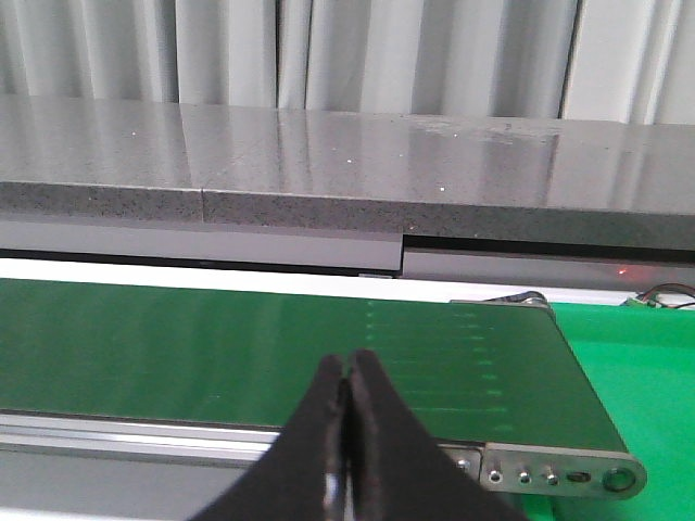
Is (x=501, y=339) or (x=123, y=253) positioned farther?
(x=123, y=253)

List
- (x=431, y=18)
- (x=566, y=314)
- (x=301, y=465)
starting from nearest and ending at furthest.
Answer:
(x=301, y=465) < (x=566, y=314) < (x=431, y=18)

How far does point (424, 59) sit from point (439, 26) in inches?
2.71

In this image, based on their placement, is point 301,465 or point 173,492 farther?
point 173,492

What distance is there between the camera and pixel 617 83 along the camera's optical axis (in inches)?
42.40

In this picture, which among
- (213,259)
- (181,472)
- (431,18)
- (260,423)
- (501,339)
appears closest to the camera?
(260,423)

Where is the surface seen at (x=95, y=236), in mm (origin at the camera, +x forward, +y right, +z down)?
(614, -284, -13)

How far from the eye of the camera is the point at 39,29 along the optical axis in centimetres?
113.4

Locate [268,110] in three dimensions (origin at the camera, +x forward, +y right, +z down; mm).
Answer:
(1080, -152, -278)

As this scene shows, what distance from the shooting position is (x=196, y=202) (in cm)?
58.1

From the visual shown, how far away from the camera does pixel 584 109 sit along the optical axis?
110.5 cm

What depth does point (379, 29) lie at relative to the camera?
1110mm

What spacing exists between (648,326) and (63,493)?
0.475 m

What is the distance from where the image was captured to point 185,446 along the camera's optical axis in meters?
0.288

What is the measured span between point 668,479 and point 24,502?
1.302 ft

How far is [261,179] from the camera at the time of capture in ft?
2.045

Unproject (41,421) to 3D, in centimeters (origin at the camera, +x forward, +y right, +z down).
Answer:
(28.9, -16.2, 9.3)

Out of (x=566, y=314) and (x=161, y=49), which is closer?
(x=566, y=314)

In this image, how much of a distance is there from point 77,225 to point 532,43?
91.3 cm

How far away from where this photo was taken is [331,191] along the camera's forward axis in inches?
23.17

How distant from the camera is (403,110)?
1136mm

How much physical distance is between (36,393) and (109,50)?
1.036m

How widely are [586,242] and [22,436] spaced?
0.520 meters
